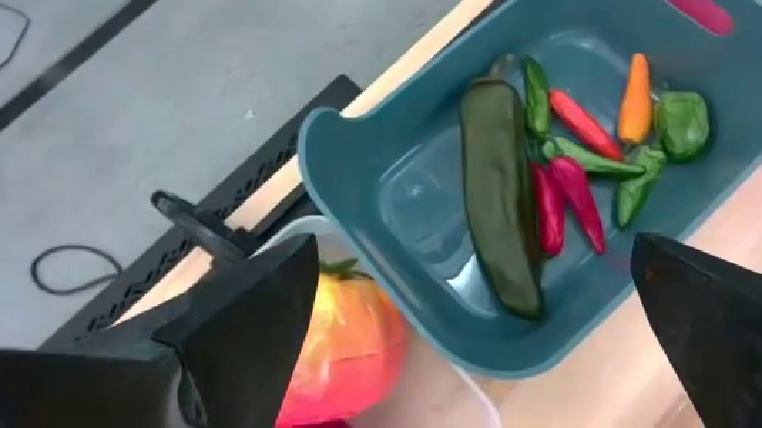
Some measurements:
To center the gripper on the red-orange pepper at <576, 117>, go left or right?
Right
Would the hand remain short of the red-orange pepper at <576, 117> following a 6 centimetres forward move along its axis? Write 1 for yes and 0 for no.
1
